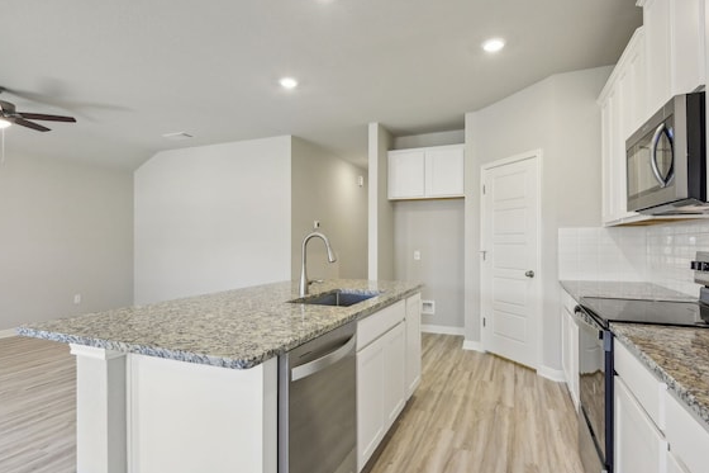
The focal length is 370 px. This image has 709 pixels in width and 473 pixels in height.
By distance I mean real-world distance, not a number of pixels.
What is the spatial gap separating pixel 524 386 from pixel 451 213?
2396 mm

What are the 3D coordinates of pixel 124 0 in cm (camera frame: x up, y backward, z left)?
(143, -225, 140)

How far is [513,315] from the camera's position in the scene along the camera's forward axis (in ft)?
12.0

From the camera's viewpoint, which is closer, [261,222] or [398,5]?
[398,5]

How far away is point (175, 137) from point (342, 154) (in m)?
2.56

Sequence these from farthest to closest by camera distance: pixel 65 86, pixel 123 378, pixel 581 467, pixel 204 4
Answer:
pixel 65 86 > pixel 204 4 > pixel 581 467 > pixel 123 378

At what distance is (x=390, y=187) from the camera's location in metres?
4.85

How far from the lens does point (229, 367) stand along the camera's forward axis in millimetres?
1053

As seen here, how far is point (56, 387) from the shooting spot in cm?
308

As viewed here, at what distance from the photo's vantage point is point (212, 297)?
2.12 metres

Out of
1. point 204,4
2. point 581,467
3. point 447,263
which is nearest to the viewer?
point 581,467

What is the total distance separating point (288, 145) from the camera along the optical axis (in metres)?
5.17

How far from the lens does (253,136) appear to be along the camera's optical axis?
205 inches

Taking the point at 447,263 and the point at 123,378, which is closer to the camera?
the point at 123,378

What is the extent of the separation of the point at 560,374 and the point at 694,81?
8.31 feet

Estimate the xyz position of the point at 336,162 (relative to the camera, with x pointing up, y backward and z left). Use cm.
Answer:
(127, -638, 32)

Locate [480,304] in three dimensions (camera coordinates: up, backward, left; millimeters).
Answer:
(-766, -4071, -1404)

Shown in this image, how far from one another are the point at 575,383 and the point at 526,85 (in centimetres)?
264

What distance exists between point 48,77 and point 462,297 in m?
4.97

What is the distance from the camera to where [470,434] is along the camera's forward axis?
2.32m

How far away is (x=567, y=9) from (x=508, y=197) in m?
1.72

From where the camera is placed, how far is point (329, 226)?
6.02 meters

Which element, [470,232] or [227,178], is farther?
[227,178]
